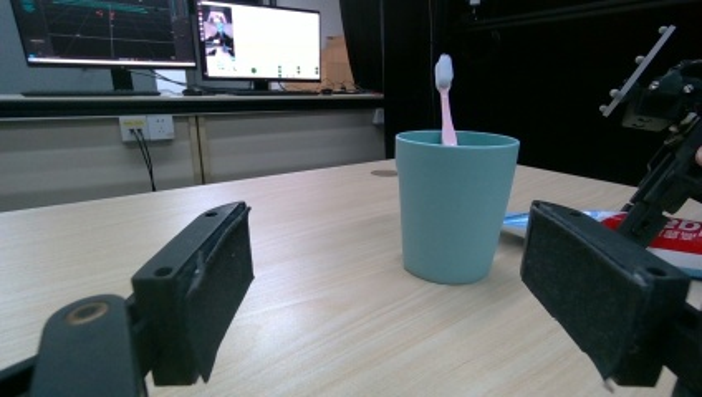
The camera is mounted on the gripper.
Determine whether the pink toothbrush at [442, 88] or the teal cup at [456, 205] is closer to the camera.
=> The teal cup.
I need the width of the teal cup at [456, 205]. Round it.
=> 7 cm.
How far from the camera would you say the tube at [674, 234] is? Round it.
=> 27 cm.
